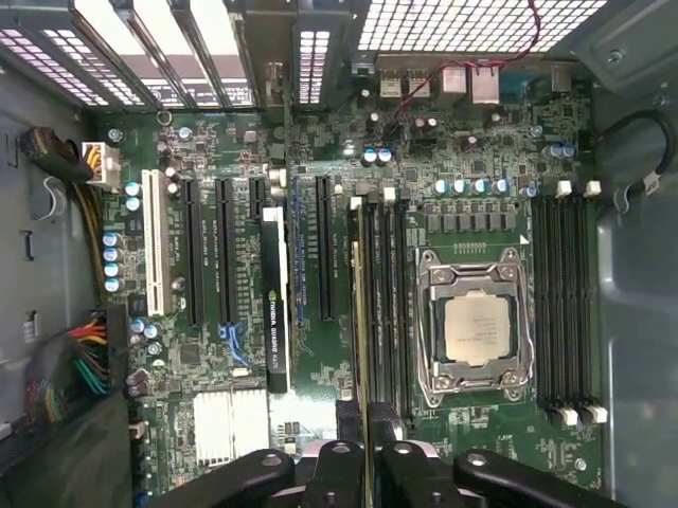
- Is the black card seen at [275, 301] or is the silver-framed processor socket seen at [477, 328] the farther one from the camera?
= silver-framed processor socket
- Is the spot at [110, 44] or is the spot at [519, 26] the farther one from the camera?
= spot at [519, 26]
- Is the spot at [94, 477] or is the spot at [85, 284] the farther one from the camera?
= spot at [85, 284]
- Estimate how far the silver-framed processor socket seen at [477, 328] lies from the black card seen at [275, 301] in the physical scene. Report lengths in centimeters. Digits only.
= 14.2
